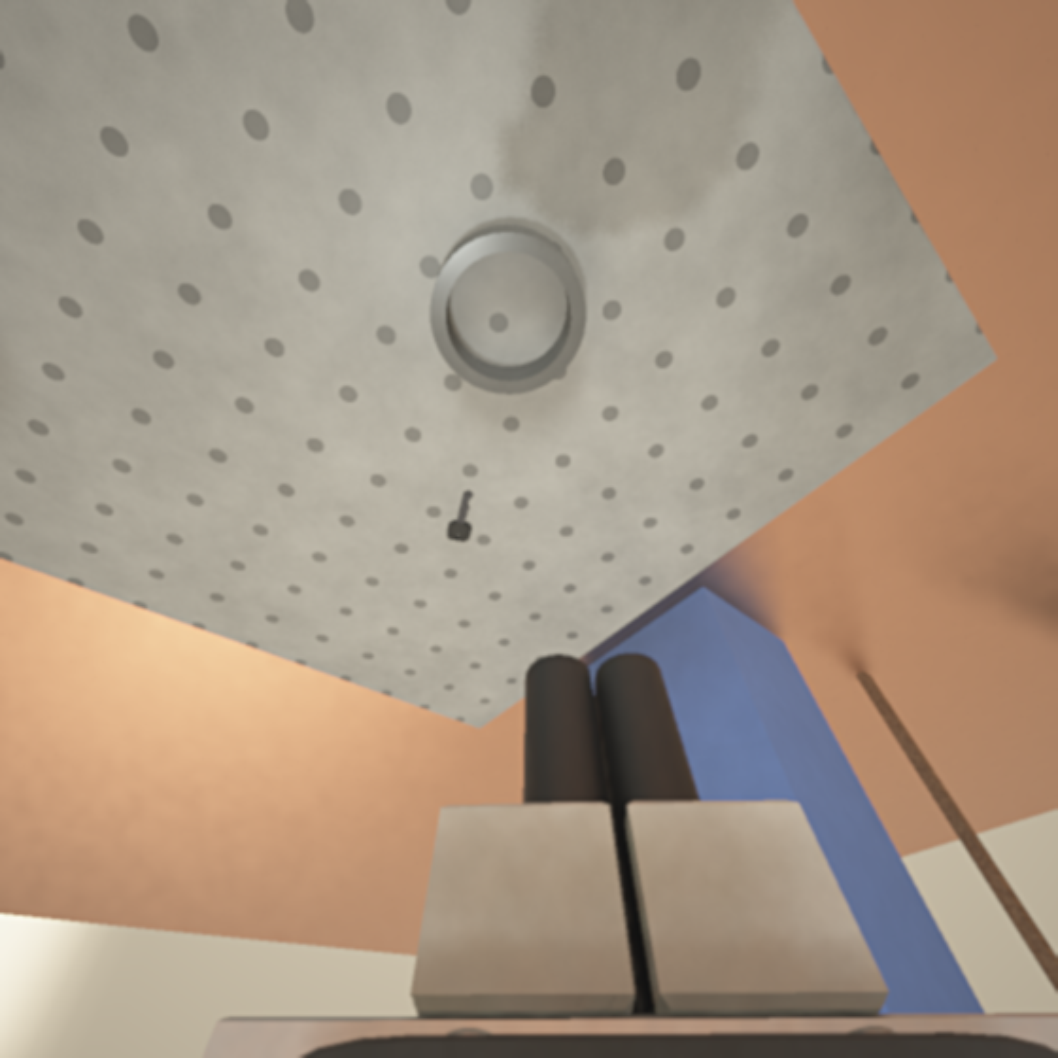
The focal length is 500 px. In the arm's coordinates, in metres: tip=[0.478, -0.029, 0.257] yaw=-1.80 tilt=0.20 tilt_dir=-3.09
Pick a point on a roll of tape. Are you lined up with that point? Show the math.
Roll of tape: at (526, 371)
Where the gripper would land: (524, 294)
Gap right in the image ≈ -0.001 m
Gap up in the image ≈ -0.045 m
Image right, in the arm's axes = (cos(yaw), sin(yaw)) = (cos(-1.80), sin(-1.80)) = (-0.227, -0.974)
Image up, in the arm's axes = (-sin(yaw), cos(yaw)) = (0.974, -0.227)
Move = gap right * image right + gap up * image up = -0.001 * (-0.227, -0.974) + (-0.045) * (0.974, -0.227) = (-0.044, 0.011) m
Target = tip + move = (0.478, -0.029) + (-0.044, 0.011) = (0.434, -0.018) m
Distance to move = sqrt((-0.044)^2 + 0.011^2) = 0.045 m
Lined up (within 0.02 m)? 0.045 >= 0.02, so no
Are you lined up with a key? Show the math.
Key: at (460, 524)
Where the gripper would land: (524, 294)
Gap right in the image ≈ -0.063 m
Gap up in the image ≈ -0.181 m
Image right, in the arm's axes = (cos(yaw), sin(yaw)) = (cos(-1.80), sin(-1.80)) = (-0.227, -0.974)
Image up, in the arm's axes = (-sin(yaw), cos(yaw)) = (0.974, -0.227)
Move = gap right * image right + gap up * image up = -0.063 * (-0.227, -0.974) + (-0.181) * (0.974, -0.227) = (-0.162, 0.102) m
Target = tip + move = (0.478, -0.029) + (-0.162, 0.102) = (0.316, 0.073) m
Distance to move = sqrt((-0.162)^2 + 0.102^2) = 0.191 m
Lined up (within 0.02 m)? 0.191 >= 0.02, so no
